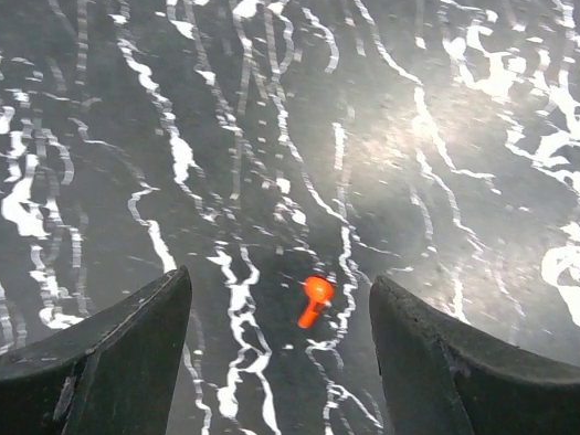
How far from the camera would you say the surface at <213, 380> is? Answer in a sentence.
The estimated depth of the surface at <213, 380> from the camera is 28.1 cm.
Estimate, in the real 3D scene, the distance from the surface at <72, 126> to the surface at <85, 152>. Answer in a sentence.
The distance separating the surface at <72, 126> and the surface at <85, 152> is roughly 2.0 cm.
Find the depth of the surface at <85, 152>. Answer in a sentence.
The surface at <85, 152> is at a depth of 28.7 cm.
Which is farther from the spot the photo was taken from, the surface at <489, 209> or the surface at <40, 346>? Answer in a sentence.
Between the surface at <489, 209> and the surface at <40, 346>, the object deeper in the scene is the surface at <489, 209>.
